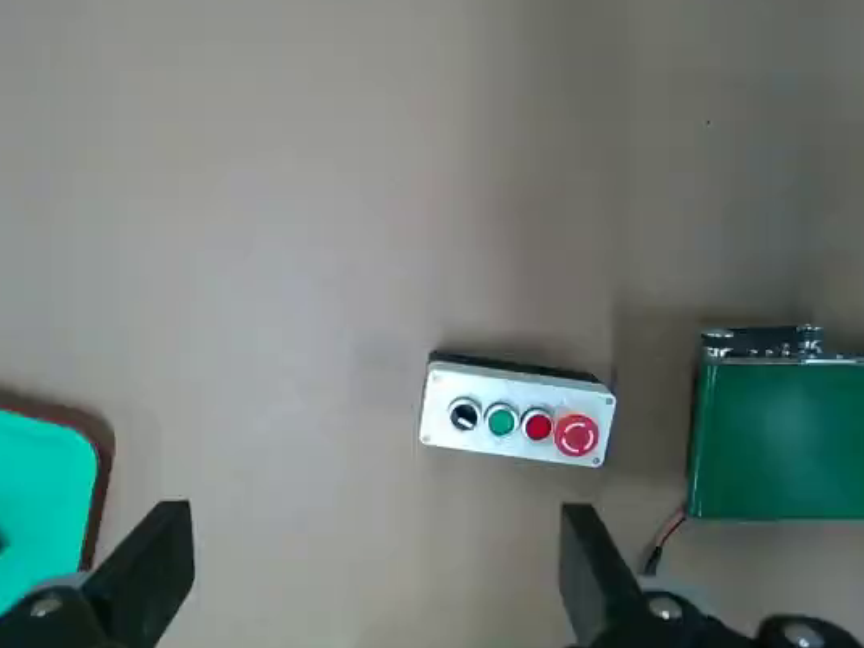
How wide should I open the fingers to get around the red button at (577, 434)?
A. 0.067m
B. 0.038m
B.
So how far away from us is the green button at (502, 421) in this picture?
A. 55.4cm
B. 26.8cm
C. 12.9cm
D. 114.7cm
A.
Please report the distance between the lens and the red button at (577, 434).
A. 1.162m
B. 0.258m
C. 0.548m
C.
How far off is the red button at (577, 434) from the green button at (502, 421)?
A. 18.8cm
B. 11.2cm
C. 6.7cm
C.
